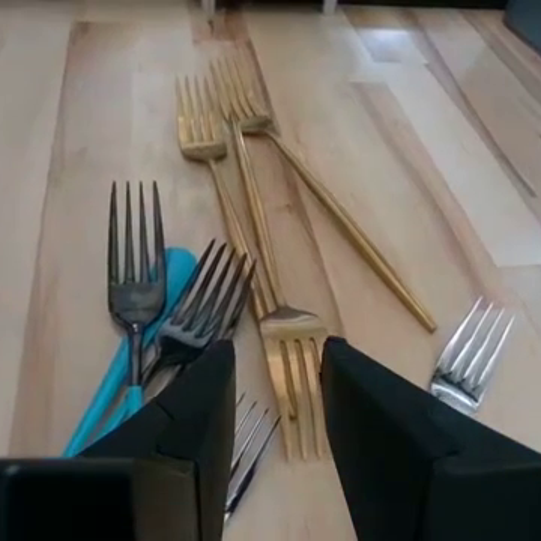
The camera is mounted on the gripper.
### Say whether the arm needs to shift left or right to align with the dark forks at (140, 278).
left

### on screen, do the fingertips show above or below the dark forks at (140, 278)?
below

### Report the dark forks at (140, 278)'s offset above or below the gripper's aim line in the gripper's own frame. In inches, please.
1.0 down

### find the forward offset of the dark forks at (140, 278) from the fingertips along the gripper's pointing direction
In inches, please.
4.4

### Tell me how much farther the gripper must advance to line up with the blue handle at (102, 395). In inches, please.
2.4

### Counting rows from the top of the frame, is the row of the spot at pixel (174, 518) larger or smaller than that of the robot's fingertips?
larger

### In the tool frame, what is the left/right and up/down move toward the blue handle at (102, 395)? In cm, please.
6.2 left, then 5.3 down

